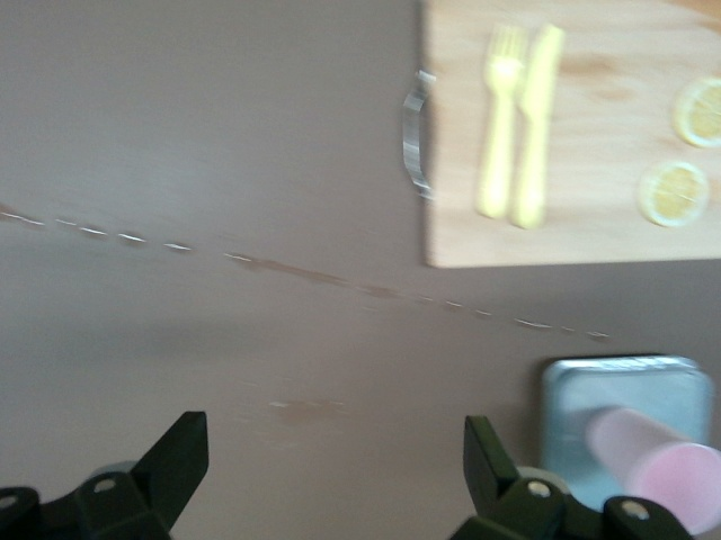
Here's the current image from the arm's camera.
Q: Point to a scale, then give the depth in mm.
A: not visible
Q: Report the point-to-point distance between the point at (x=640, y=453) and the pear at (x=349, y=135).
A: pear not found
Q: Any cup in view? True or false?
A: true
